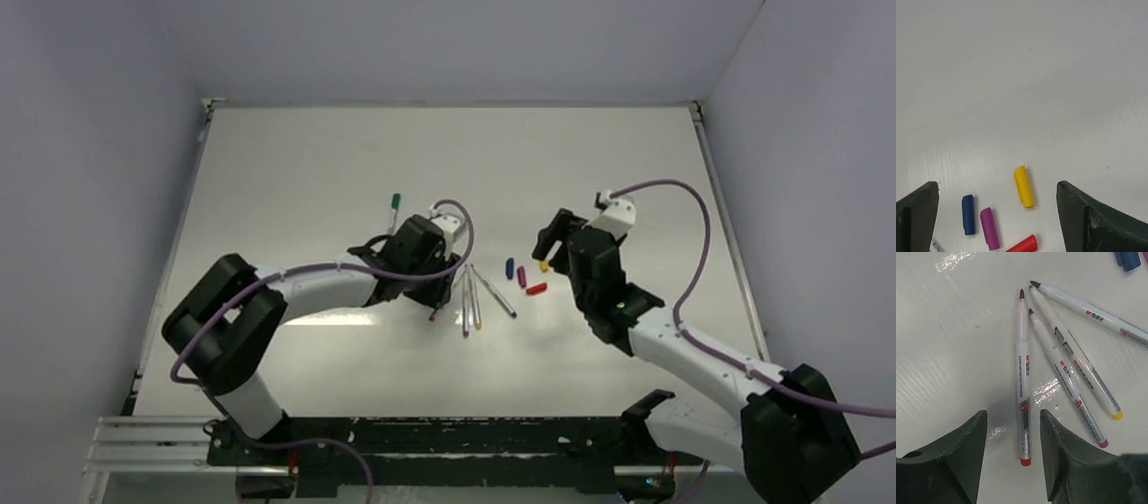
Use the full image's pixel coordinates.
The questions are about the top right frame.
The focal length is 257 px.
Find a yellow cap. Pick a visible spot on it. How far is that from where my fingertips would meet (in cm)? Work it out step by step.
Where the fingertips would meet: at (996, 187), depth ≈ 15.0 cm
Yellow cap: at (1024, 186), depth ≈ 25.5 cm
Ahead = object depth − fingertip depth = 25.5 − 15.0 = 10.5 cm
Right of the fingertips ≈ 2.6 cm
Down from the fingertips ≈ 1.1 cm
Distance = √(ahead² + right² + down²) = √(10.5² + 2.6² + 1.1²) = 10.9 cm
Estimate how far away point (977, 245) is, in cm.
26.6
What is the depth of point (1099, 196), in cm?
23.8
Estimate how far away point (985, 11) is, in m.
0.336
